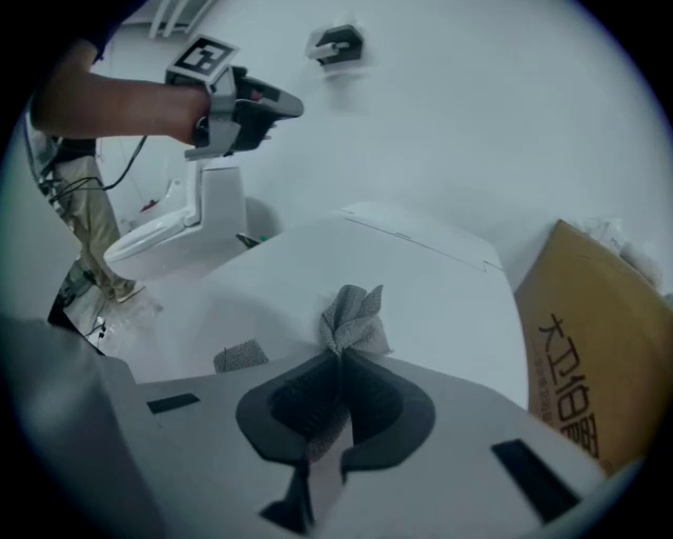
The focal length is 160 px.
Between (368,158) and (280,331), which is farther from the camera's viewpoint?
(368,158)

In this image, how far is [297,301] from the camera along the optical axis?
6.52 inches

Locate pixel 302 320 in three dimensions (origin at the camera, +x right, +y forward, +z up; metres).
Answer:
(-0.036, 0.149, -0.051)

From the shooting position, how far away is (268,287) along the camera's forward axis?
0.582 feet

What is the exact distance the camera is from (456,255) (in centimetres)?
26.5

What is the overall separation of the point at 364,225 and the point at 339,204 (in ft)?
1.285

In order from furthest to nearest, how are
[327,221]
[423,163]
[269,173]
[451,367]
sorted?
[269,173] > [423,163] > [327,221] > [451,367]

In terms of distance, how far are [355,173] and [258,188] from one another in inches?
26.45

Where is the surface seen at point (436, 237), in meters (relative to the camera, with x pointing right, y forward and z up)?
(0.217, 0.318, 0.069)

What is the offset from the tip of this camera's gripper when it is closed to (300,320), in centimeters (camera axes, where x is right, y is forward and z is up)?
(-3.1, 4.2, 0.2)

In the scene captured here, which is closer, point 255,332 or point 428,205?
point 255,332

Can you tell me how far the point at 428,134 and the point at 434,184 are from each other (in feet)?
0.540

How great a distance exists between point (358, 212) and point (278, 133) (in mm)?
670

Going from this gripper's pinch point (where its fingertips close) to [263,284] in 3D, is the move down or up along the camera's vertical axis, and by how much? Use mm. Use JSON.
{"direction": "up", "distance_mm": 34}

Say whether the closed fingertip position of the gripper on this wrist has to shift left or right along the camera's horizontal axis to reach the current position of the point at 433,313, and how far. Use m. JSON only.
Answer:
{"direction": "right", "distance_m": 0.115}

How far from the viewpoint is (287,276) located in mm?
196

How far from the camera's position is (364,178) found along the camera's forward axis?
555mm

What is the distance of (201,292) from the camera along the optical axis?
0.523ft

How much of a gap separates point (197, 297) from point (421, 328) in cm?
25.6

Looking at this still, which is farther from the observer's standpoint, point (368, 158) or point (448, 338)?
point (368, 158)

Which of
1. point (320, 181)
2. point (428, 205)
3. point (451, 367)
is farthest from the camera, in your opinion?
point (320, 181)

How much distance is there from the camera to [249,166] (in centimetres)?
82.5

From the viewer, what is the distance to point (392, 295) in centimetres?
18.3

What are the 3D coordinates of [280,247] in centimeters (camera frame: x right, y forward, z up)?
(-9.5, 24.6, 3.3)

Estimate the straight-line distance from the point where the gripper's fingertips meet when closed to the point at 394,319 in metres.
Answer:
0.081

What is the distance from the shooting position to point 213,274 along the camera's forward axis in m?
0.186

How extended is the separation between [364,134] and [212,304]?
65.0cm
